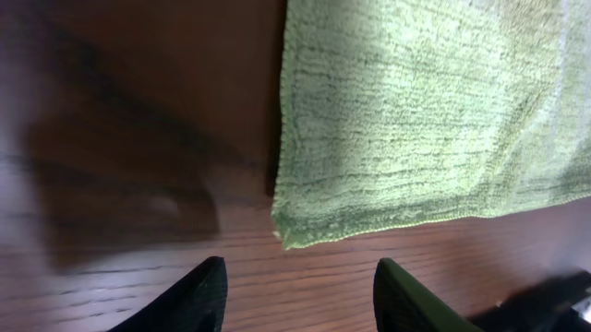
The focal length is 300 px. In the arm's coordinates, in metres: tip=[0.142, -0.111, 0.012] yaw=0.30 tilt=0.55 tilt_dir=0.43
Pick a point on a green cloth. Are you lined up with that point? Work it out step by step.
Green cloth: pixel (436, 110)
Going straight down, the gripper lands at: (260, 232)
Error right in the image: about 0.090 m
Error up in the image: about 0.039 m
Image right, in the arm's axes = (cos(yaw), sin(yaw)) = (cos(0.30), sin(0.30)) = (0.955, 0.296)
Image up, in the arm's axes = (-sin(yaw), cos(yaw)) = (-0.296, 0.955)
Move = error right * image right + error up * image up = 0.090 * (0.955, 0.296) + 0.039 * (-0.296, 0.955) = (0.074, 0.064) m
New position = tip + move = (0.142, -0.111) + (0.074, 0.064) = (0.216, -0.047) m
Length of the move = sqrt(0.074^2 + 0.064^2) = 0.098 m
Lined up (within 0.02 m)? 0.098 >= 0.02, so no
